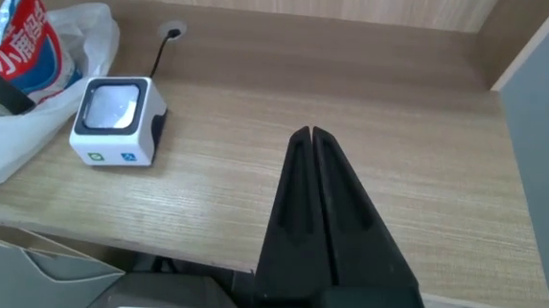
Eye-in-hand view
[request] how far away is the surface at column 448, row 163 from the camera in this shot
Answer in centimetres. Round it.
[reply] roughly 45 cm
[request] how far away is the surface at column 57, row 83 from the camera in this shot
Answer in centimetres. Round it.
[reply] roughly 50 cm
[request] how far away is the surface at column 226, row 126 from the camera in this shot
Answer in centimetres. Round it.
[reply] roughly 48 cm
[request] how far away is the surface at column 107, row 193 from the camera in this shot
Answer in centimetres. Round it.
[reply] roughly 43 cm
